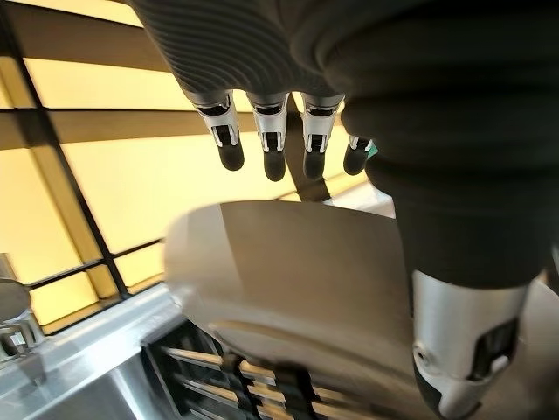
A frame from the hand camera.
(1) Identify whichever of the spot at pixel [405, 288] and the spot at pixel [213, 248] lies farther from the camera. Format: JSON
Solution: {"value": "spot at pixel [213, 248]"}
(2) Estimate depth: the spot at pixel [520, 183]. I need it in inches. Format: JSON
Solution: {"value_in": 2.0}
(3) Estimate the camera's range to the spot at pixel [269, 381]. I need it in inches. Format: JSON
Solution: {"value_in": 6.8}
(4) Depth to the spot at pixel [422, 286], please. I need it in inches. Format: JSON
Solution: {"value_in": 2.9}
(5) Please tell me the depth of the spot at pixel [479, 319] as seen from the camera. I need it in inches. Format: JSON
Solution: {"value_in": 2.6}
